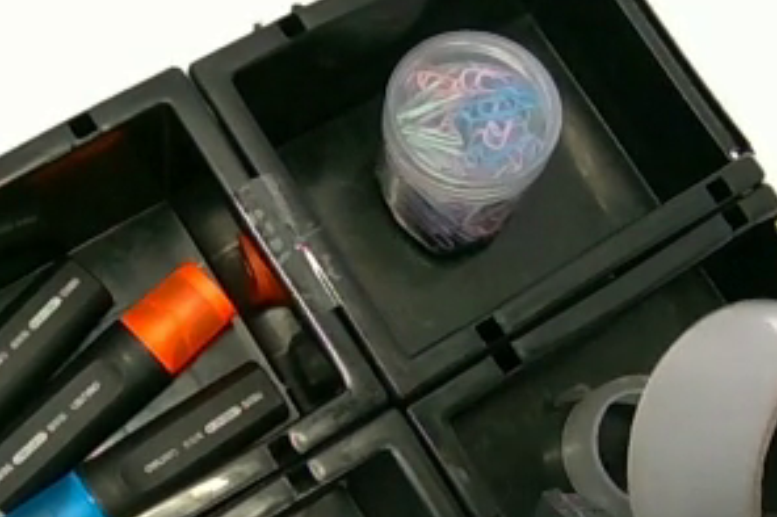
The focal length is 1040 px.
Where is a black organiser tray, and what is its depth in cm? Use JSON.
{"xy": [649, 153], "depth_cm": 39.2}
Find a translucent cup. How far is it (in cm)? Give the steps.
Position in the image: (468, 95)
Endpoints: (397, 221), (519, 47)
Apparent span = sqrt((519 - 397)^2 + (221 - 47)^2) = 213 px
Physical span ≈ 7.1 cm
Distance from the camera = focal length * physical span / apparent span = 1040 * 7.1 / 213 = 34.7 cm
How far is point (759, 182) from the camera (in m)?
0.322
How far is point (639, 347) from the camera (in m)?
0.386
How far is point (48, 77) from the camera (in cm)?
38.4
